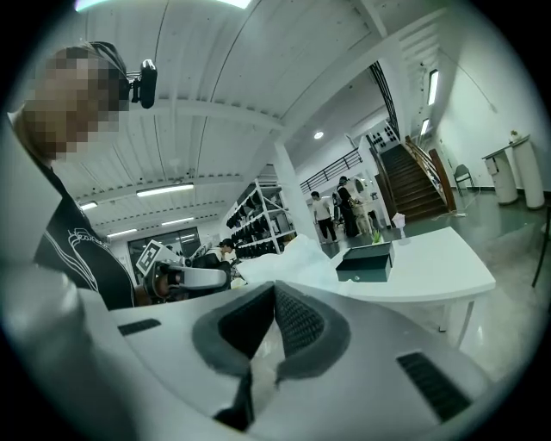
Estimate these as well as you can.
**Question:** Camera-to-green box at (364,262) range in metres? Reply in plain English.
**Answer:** 0.54 metres from the camera.

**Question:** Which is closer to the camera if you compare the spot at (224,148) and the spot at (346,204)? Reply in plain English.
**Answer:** The spot at (224,148), I think.

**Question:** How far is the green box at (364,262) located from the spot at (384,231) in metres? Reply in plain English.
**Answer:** 2.73 metres or so.

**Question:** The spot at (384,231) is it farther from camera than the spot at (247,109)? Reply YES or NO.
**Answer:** YES

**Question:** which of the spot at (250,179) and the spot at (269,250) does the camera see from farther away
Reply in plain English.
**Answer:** I'd go with the spot at (250,179).

